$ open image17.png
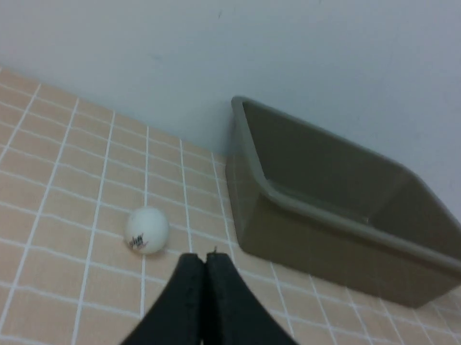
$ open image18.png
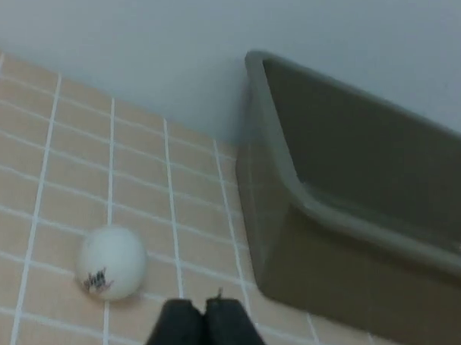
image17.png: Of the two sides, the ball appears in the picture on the left.
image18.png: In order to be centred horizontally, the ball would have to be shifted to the right.
